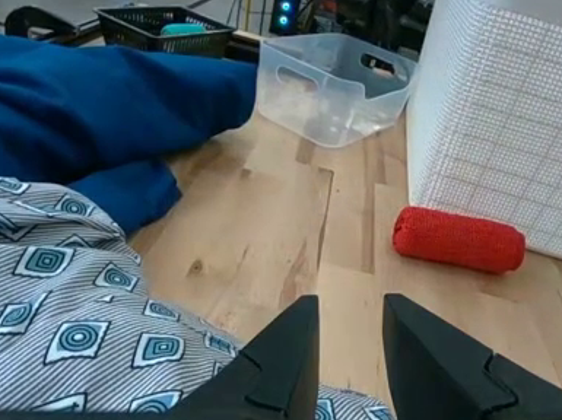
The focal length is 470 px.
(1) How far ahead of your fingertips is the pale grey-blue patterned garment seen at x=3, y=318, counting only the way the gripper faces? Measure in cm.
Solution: 4.4
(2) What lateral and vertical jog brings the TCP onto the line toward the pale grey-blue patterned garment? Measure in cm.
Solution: left: 11.6, then down: 2.9
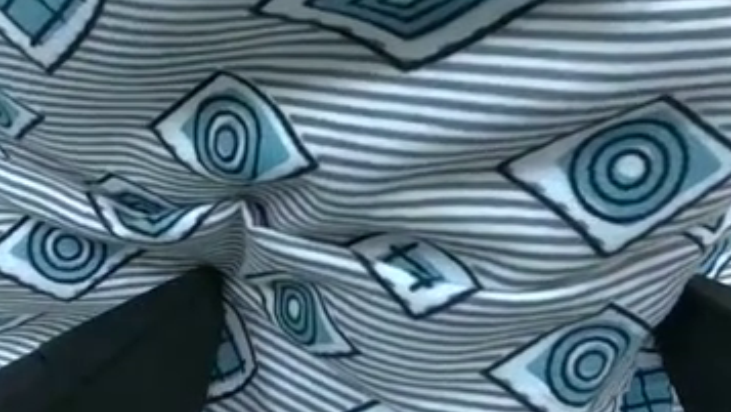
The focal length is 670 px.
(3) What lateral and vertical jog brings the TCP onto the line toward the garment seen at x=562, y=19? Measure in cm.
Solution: right: 0.7, then up: 4.8
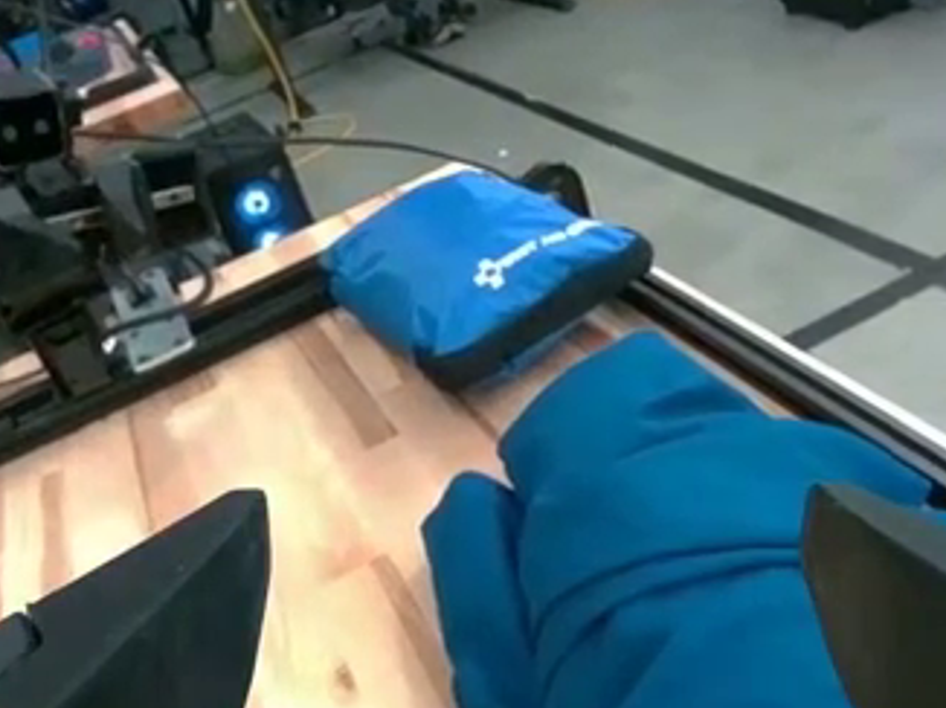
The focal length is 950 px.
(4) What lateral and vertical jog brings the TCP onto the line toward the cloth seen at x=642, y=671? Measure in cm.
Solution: right: 4.9, then down: 15.4
